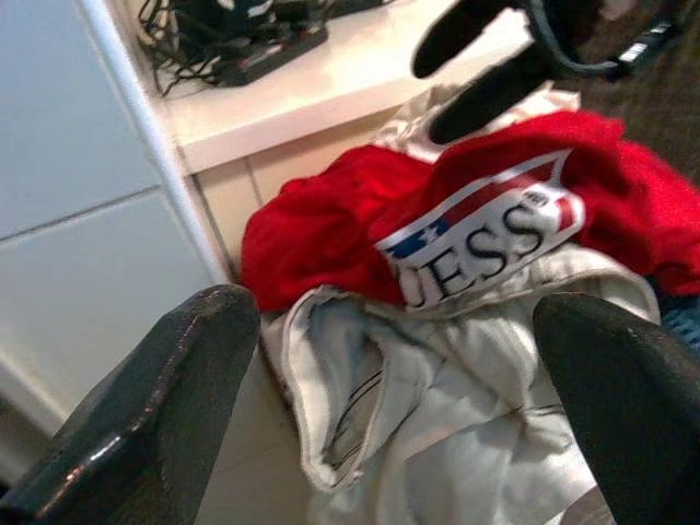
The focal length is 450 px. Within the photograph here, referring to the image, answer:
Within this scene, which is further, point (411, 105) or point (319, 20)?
point (319, 20)

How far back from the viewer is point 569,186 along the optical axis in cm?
29.5

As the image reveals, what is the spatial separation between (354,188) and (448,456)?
239mm

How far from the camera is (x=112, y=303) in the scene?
25.9 centimetres

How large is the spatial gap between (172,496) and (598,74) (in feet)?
0.667

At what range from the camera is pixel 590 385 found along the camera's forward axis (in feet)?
0.267

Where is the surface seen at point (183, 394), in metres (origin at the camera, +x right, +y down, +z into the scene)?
(-0.025, 0.019, 0.065)

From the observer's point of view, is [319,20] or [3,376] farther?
[319,20]

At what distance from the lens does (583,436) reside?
0.083 metres

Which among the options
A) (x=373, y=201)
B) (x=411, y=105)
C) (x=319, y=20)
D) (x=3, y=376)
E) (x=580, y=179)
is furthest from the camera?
(x=319, y=20)

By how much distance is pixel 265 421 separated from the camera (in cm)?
38.8

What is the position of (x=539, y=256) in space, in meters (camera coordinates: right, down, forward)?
(0.121, -0.006, 0.290)

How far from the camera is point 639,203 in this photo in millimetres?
293

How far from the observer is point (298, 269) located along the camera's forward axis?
34.4cm

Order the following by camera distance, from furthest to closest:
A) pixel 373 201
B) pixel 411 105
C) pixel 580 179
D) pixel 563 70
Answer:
pixel 411 105, pixel 373 201, pixel 580 179, pixel 563 70

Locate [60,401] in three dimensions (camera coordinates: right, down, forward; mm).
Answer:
(-181, 84, 272)

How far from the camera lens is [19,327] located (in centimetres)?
23.7

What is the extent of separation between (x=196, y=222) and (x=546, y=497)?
10.53 inches

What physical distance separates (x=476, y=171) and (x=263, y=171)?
289 mm

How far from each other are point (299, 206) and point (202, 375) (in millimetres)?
328

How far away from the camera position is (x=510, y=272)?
292 mm

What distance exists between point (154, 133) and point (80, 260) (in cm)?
7.9

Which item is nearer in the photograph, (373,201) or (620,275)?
(620,275)
